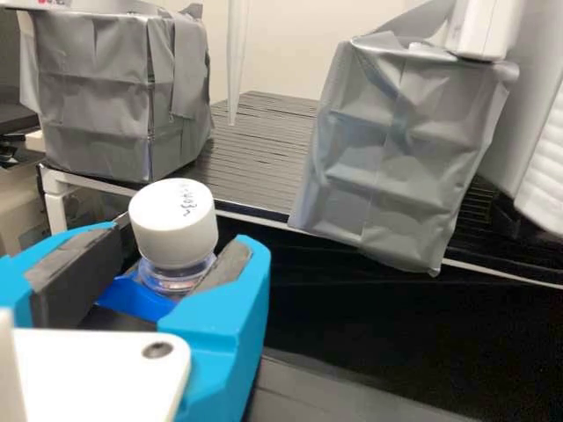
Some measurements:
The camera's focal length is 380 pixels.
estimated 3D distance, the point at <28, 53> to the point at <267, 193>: 19.6cm
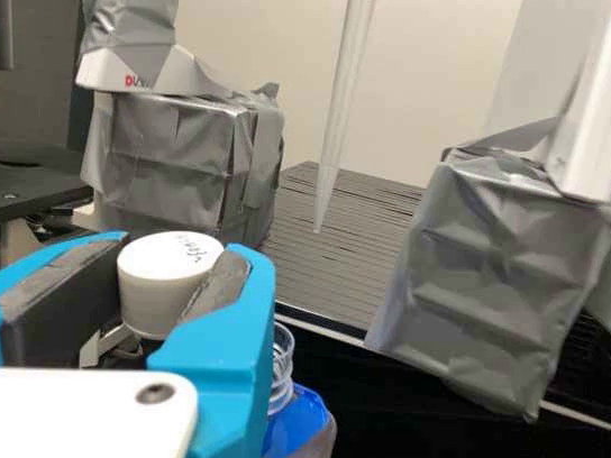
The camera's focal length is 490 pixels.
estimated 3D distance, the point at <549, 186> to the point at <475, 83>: 56.2cm
